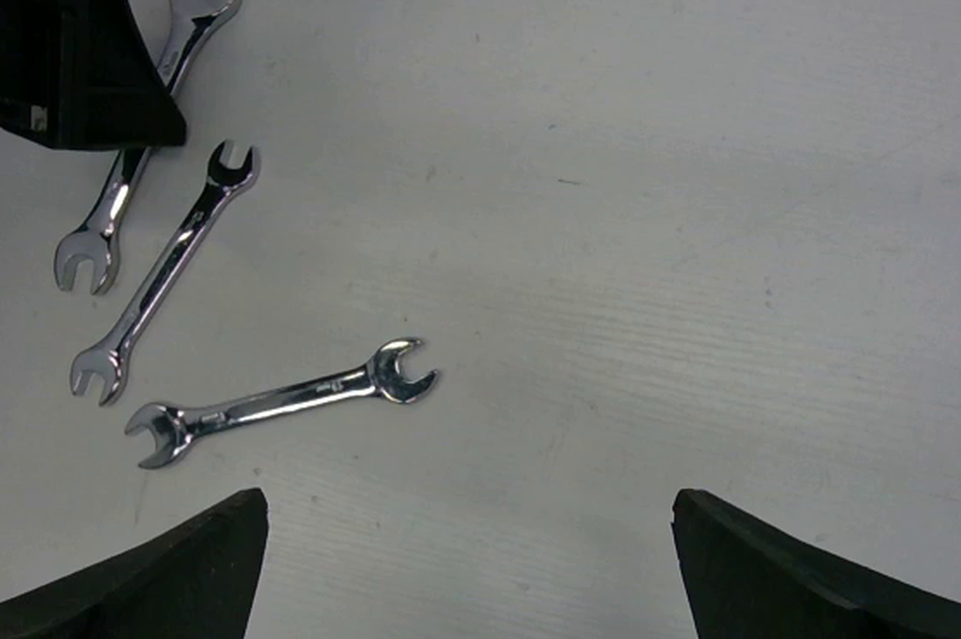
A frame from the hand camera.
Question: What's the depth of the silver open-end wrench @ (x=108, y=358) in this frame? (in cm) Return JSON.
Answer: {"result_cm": 33.6}

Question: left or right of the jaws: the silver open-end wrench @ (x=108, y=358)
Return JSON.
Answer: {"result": "left"}

